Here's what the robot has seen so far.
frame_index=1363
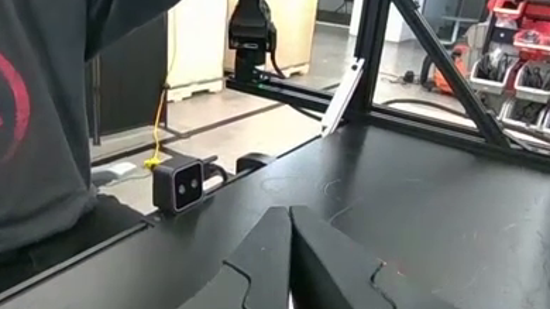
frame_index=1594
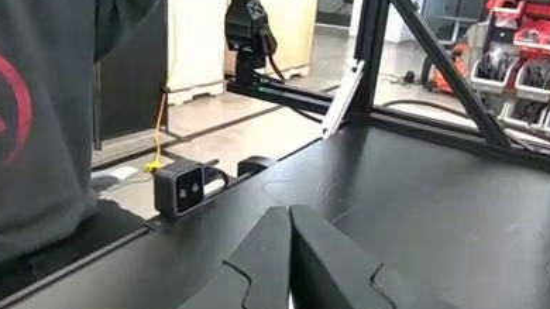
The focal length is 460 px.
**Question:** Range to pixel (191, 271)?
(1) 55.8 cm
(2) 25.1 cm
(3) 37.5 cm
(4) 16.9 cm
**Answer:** (3)

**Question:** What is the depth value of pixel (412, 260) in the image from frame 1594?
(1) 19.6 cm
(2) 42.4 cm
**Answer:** (2)

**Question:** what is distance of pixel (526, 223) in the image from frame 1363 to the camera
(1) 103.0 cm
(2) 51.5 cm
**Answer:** (2)

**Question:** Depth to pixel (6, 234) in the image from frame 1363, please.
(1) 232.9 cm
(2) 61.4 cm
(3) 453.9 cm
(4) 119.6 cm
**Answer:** (2)

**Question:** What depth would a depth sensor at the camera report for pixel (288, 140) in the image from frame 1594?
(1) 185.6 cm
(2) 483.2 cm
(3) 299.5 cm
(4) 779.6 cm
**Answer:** (3)

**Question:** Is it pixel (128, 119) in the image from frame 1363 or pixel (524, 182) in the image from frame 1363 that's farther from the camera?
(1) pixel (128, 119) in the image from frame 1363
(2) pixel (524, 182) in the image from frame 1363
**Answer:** (1)

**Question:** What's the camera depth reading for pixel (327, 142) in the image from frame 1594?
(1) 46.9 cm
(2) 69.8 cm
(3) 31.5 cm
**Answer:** (2)

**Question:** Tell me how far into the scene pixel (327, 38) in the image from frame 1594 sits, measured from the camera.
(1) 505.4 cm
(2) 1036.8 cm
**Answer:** (1)

